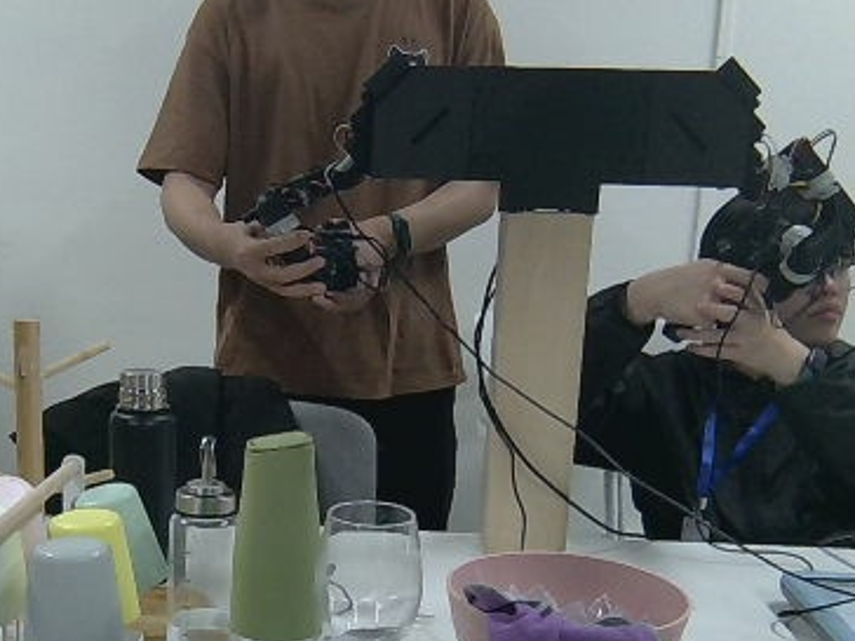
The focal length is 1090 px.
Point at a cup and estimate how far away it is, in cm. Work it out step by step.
Pixel: (76, 628)
Endpoints: (29, 602), (120, 602)
Apparent span = 120 − 29 = 91 px
True span ≈ 6.3 cm
Distance = focal length × true span ÷ apparent span = 1090 × 6.3 ÷ 91 = 75.5 cm
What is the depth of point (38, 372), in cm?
102.1
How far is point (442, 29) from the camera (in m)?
1.665
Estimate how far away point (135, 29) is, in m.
2.430
